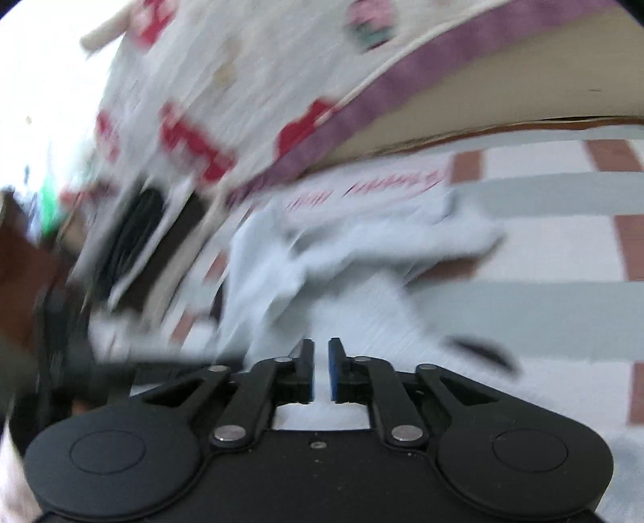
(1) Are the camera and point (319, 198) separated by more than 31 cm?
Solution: Yes.
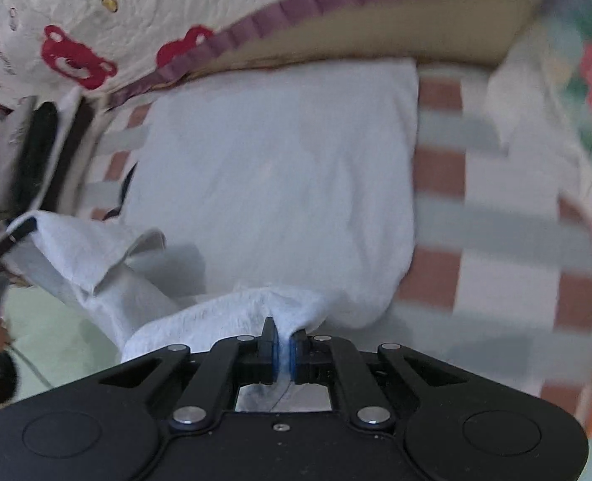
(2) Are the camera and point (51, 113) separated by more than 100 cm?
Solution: No.
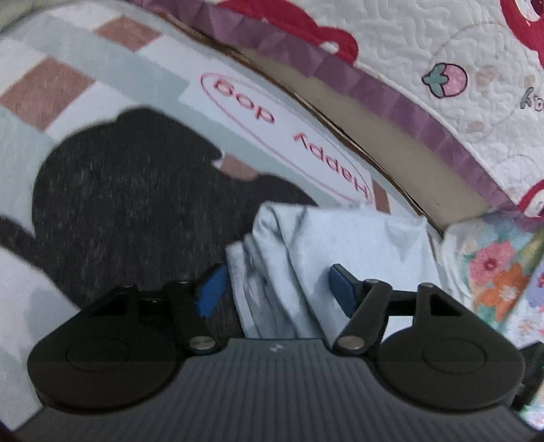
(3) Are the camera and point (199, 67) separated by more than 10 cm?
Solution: Yes.
